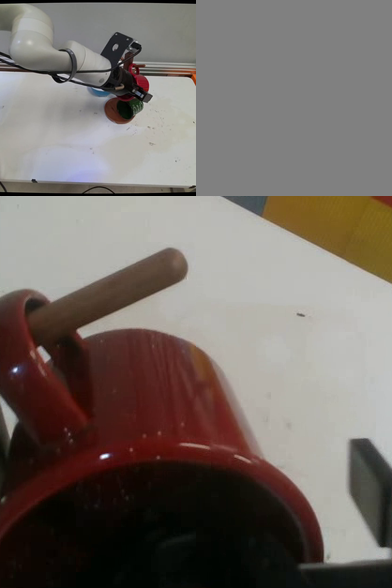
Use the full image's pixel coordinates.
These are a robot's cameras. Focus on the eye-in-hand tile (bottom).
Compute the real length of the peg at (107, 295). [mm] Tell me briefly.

Around 45 millimetres long.

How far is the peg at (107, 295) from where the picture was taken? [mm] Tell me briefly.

149 millimetres, roughly.

